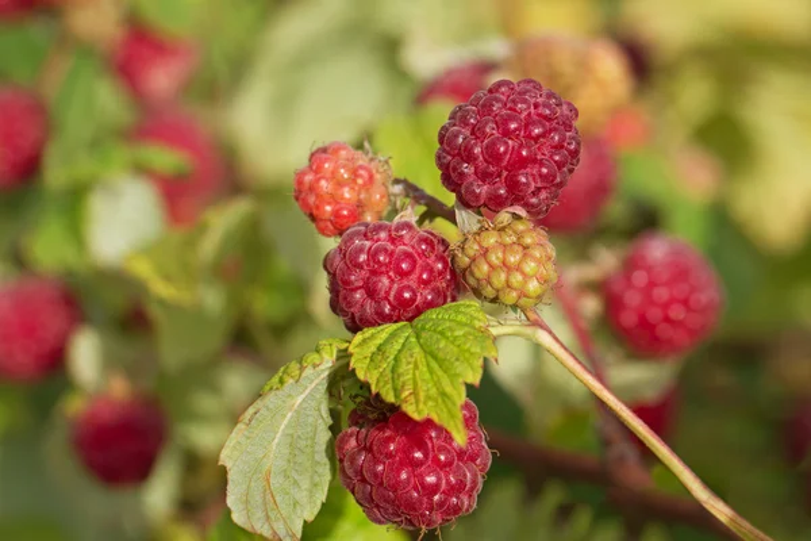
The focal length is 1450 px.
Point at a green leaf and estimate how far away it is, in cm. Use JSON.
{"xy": [427, 361], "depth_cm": 18.4}
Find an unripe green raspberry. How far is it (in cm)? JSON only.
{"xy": [507, 261], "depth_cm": 18.5}
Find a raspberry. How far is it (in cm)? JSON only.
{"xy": [412, 469], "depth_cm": 18.9}
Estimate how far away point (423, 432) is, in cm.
19.2
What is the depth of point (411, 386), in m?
0.182
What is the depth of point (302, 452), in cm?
19.4
